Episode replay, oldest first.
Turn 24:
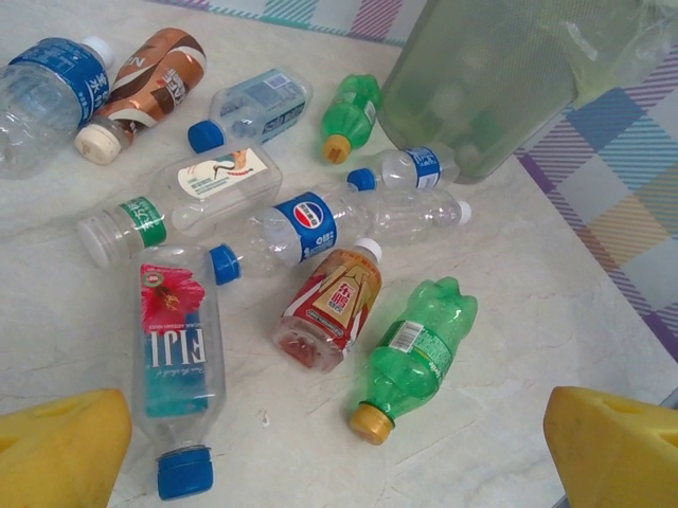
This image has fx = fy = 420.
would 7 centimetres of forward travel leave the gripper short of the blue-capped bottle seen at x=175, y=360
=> Yes
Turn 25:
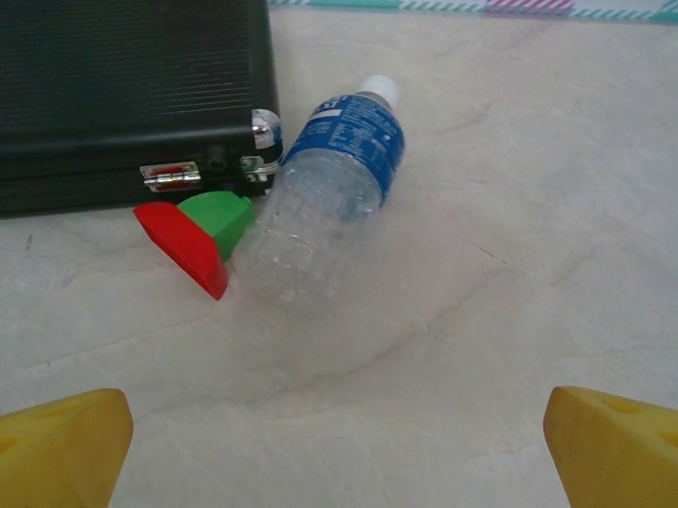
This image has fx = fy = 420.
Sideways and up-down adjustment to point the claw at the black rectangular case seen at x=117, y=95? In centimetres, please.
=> Left by 12.0 centimetres / up by 5.2 centimetres
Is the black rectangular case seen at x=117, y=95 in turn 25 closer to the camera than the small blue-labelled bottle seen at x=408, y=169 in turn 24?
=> Yes
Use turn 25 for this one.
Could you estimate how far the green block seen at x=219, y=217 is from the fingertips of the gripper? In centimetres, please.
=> About 16.7 centimetres
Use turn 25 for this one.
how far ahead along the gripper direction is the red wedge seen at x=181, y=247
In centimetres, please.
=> About 13.6 centimetres
